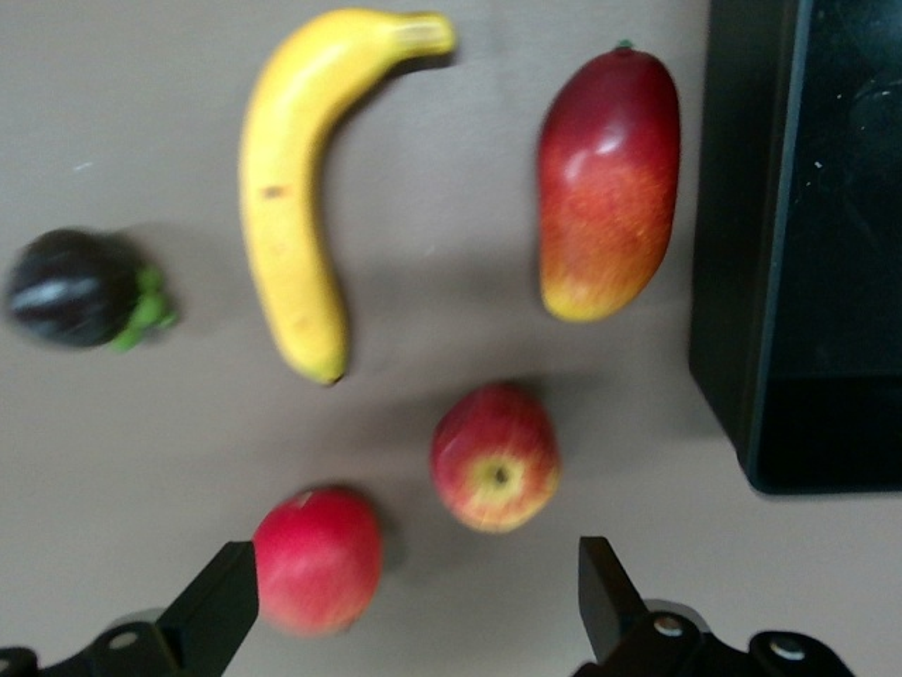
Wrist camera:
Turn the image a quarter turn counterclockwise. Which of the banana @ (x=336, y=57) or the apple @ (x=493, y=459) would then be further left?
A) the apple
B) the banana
B)

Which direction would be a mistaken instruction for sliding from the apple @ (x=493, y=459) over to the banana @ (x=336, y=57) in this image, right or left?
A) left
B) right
B)

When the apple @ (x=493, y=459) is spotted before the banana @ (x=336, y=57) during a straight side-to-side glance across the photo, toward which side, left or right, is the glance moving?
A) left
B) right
A)

